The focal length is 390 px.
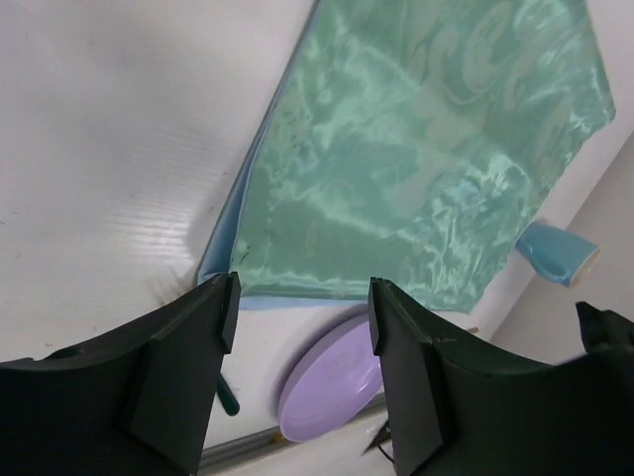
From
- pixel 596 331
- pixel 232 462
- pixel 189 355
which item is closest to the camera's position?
pixel 189 355

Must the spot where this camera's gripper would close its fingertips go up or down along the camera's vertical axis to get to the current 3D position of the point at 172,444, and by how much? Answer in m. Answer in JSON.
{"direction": "down", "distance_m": 0.031}

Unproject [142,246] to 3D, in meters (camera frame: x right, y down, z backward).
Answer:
(-0.109, 0.003, -0.242)

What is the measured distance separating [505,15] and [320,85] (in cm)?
19.9

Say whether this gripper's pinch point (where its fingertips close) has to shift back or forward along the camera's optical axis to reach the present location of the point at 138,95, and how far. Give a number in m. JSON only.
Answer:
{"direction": "forward", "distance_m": 0.047}

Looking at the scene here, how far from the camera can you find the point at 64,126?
0.185m

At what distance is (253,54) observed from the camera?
0.724 feet

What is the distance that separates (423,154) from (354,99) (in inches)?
4.37

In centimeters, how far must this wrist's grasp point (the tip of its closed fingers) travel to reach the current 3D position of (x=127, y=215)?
13.4

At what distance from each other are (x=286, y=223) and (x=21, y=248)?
0.167 meters

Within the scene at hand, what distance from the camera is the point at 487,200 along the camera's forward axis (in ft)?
1.618

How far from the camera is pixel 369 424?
0.669 metres

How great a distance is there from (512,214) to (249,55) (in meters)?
0.485

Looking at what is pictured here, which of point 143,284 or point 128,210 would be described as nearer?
point 128,210

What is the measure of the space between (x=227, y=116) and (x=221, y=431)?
0.334m

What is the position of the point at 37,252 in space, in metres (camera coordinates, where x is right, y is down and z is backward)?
(-0.150, 0.006, -0.207)

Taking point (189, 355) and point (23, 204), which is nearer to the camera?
point (189, 355)

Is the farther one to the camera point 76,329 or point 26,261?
point 76,329

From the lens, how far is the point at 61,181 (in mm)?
196

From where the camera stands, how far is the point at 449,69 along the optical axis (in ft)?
1.064

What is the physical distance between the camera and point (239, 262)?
284mm

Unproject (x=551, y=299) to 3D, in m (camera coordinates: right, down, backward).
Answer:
(0.535, 0.133, -0.882)

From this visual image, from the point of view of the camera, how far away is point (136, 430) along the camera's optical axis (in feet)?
0.237

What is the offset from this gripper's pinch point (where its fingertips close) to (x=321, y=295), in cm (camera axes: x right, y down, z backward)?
(1.0, 3.3, -21.1)

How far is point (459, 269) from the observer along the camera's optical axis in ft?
1.814

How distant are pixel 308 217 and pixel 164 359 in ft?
0.775

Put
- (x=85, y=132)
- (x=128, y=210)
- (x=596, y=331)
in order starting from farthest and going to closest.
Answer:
(x=596, y=331), (x=128, y=210), (x=85, y=132)
